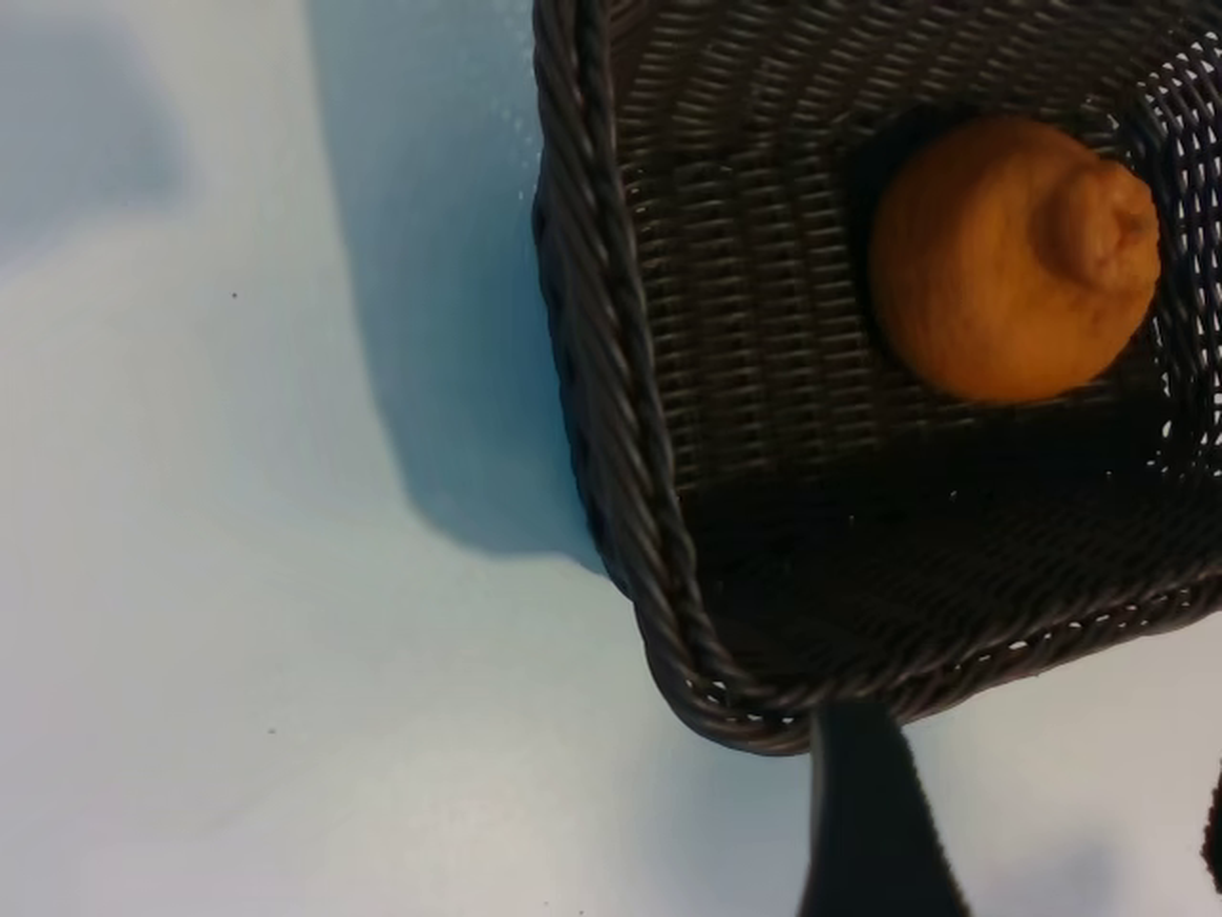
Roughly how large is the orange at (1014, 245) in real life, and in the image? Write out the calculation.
Physical size ≈ 5.7 cm
Opposite edges: (1014, 117), (1014, 404)
Size in the image = 404 − 117 = 287 px
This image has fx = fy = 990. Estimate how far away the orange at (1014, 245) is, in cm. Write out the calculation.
Distance from the camera = focal length × physical size / size in the image = 990 × 5.7 / 287 = 19.7 cm
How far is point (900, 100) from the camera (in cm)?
20.5
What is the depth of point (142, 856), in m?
0.168
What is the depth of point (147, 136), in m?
0.166
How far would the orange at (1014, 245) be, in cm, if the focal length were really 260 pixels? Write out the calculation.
Distance from the camera = focal length × physical size / size in the image = 260 × 5.7 / 287 = 5.2 cm
